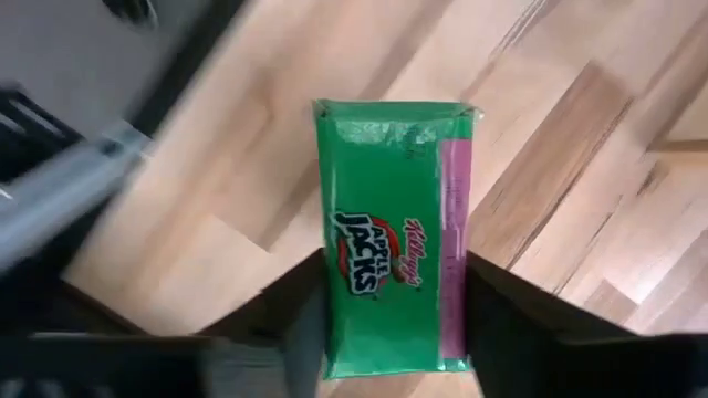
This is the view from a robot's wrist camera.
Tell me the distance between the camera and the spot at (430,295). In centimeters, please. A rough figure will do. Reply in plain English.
Along the camera's viewing axis, the spot at (430,295) is 10 cm out.

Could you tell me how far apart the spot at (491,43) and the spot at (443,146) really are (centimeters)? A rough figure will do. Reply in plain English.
The direct distance between the spot at (491,43) and the spot at (443,146) works out to 16 cm.

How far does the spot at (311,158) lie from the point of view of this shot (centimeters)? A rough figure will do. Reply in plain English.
The range from the camera to the spot at (311,158) is 22 cm.

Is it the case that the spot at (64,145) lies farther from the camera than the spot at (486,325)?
Yes.

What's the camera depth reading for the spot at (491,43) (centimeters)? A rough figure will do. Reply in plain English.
The range from the camera to the spot at (491,43) is 22 cm.

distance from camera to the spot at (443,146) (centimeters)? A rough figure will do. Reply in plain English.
Along the camera's viewing axis, the spot at (443,146) is 9 cm out.

